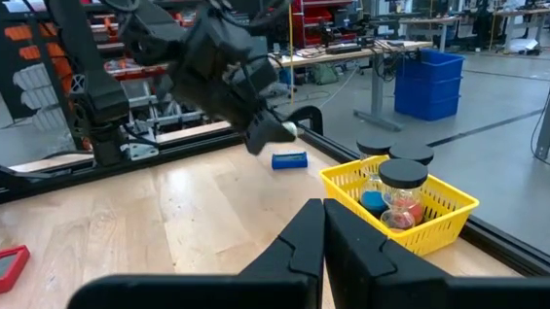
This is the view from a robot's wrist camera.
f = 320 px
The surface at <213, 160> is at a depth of 2 feet.
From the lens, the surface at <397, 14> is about 15 feet away.
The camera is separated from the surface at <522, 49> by 16 feet.
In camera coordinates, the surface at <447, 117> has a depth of 10 feet.
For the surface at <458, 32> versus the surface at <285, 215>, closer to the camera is the surface at <285, 215>.
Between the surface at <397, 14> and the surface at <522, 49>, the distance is 7 feet.
